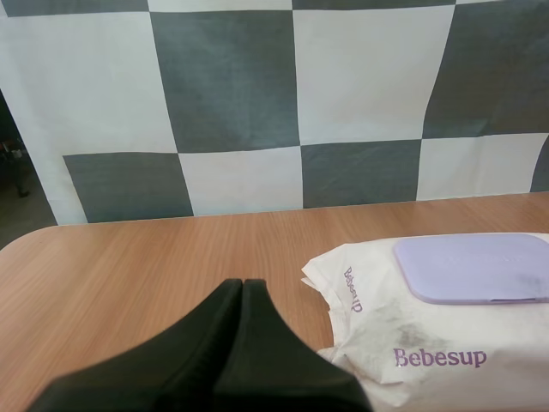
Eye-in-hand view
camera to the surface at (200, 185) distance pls Approx. 17.4 inches.
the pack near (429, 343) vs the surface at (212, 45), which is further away The surface at (212, 45).
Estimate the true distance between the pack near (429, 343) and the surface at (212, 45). Approx. 13.6 inches.
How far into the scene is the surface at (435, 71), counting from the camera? Approx. 14.1 inches.
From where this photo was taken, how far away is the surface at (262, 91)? Approx. 15.2 inches.
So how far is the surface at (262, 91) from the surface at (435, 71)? Approx. 7.6 inches.
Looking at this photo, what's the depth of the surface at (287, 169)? Approx. 17.0 inches.
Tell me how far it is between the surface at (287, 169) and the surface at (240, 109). Approx. 3.8 inches.
